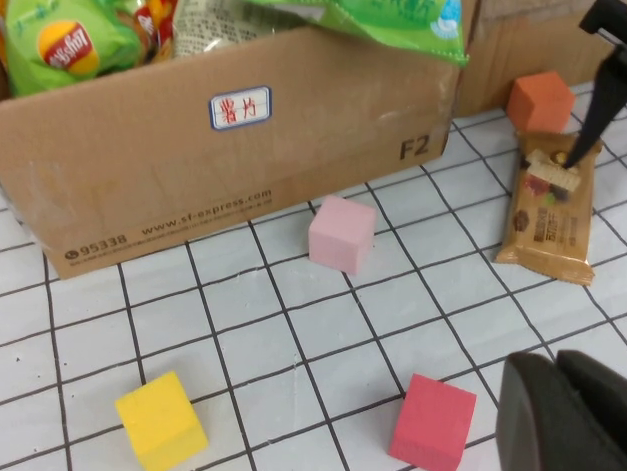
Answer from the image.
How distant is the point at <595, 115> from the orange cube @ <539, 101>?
12.3 cm
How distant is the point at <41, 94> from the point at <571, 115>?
42.1 cm
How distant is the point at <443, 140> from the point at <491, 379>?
19.3 cm
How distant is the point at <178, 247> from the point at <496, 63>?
28.9 cm
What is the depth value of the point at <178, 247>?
44.1 cm
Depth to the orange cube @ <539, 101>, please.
48.4 cm
